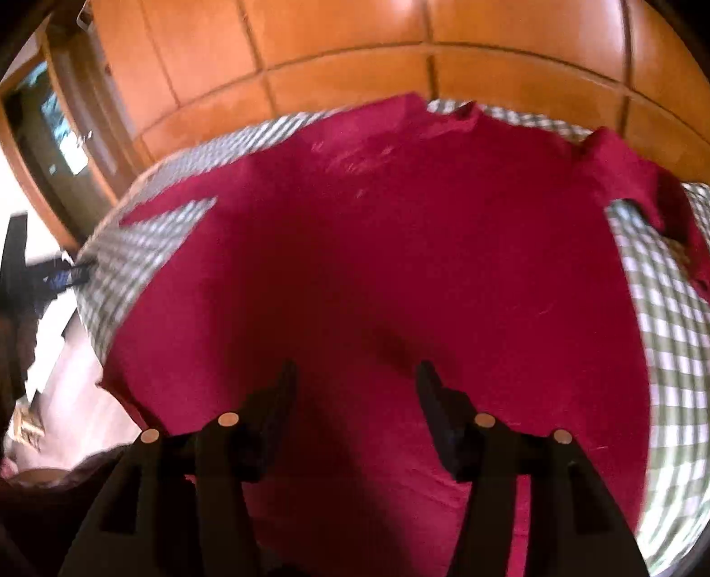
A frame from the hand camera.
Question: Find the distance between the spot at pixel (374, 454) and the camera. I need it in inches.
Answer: 4.7 in

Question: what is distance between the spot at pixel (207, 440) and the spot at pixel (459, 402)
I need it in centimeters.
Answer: 8.2 cm

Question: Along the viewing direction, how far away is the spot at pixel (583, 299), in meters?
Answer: 0.137 m

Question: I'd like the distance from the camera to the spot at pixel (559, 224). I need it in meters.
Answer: 0.176 m

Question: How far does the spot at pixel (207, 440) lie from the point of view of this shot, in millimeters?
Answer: 63 mm

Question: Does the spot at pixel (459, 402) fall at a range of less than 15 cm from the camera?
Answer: yes

